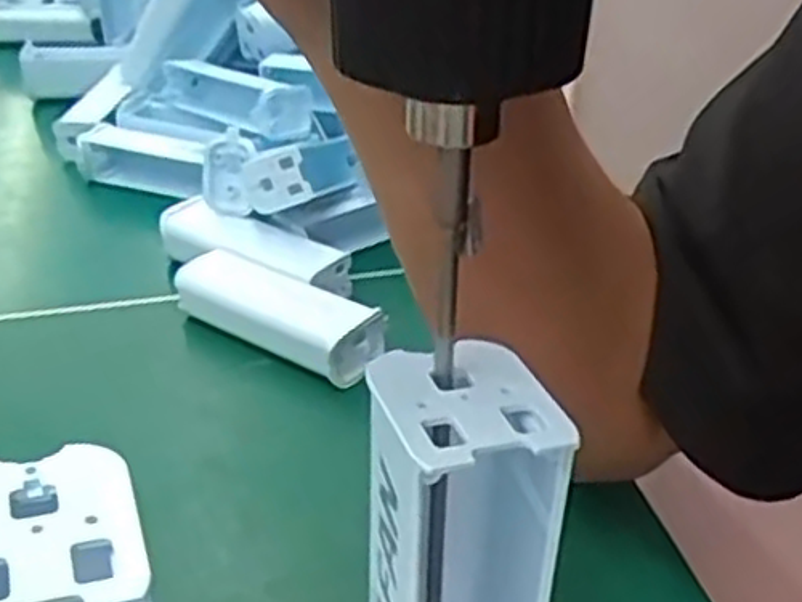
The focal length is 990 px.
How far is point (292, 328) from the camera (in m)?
0.45
